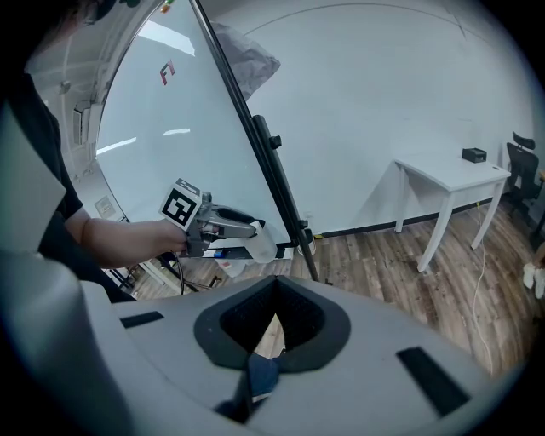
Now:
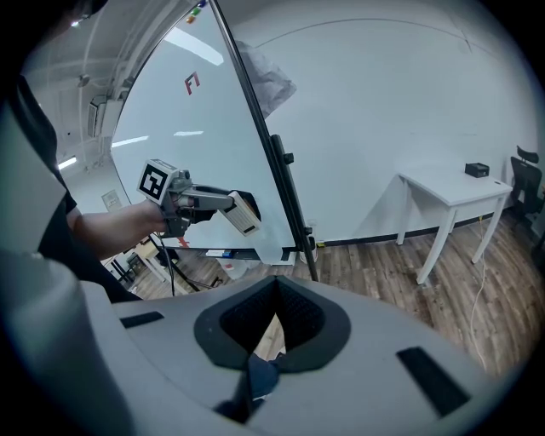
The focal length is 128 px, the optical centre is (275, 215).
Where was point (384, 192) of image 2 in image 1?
[380, 180]
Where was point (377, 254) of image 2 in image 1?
[376, 243]
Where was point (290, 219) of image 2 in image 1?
[283, 213]
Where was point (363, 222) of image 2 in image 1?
[360, 211]
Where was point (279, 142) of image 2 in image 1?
[263, 123]
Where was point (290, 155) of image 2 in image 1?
[277, 138]
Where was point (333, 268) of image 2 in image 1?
[332, 259]
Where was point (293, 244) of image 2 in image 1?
[288, 240]
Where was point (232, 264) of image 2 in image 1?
[230, 262]
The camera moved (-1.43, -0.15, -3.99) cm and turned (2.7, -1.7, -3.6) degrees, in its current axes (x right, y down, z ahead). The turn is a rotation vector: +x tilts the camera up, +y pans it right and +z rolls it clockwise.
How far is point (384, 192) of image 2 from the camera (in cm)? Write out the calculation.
Same point in image 1: (380, 180)
Lens distortion: too large to triangulate
Depth by eye ~ 97.2 cm
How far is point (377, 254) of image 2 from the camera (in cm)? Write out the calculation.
Same point in image 1: (376, 243)
Lens distortion: too large to triangulate
Depth by eye ~ 111.1 cm
